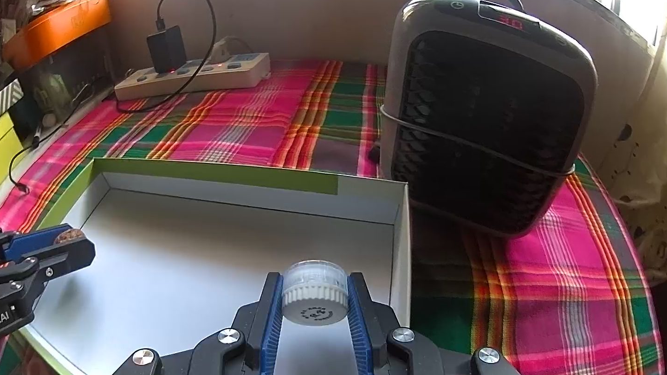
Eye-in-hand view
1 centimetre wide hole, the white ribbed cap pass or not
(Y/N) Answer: N
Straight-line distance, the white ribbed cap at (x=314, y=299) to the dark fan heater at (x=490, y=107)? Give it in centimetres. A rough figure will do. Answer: 12
